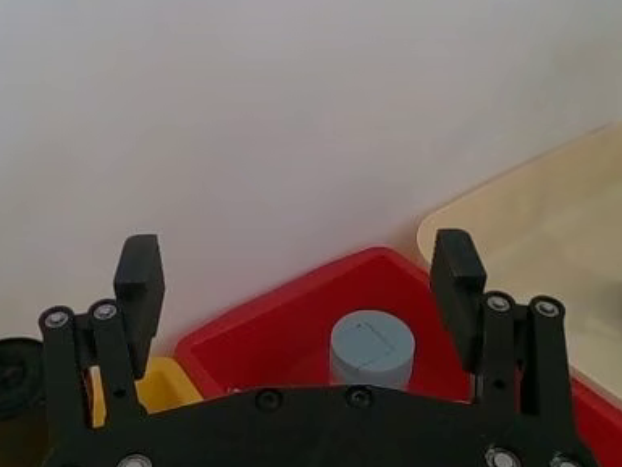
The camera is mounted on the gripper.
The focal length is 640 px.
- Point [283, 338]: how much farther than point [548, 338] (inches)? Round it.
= 12
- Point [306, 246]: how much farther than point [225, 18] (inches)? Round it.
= 5
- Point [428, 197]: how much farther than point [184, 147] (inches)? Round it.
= 6
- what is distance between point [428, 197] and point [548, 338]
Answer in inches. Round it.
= 14
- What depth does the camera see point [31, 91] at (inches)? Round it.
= 11
